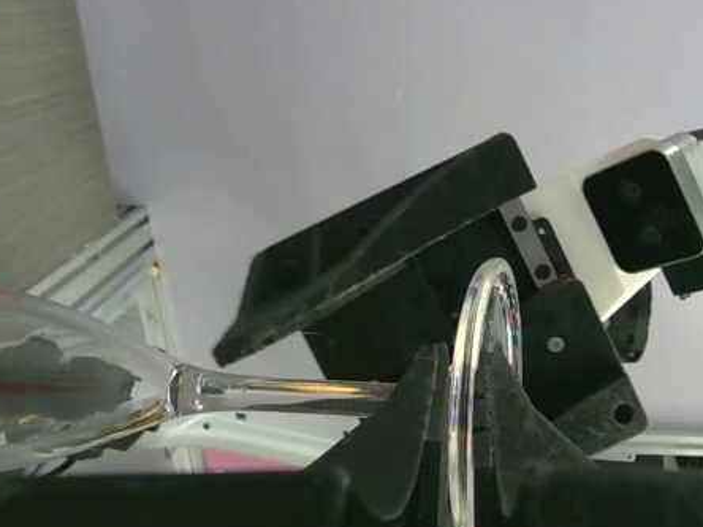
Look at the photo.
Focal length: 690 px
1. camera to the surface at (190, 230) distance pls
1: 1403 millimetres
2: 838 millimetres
2
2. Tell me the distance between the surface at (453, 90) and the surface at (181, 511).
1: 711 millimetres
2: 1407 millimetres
1
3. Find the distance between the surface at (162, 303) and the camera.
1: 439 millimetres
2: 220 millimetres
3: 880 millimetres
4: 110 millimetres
3
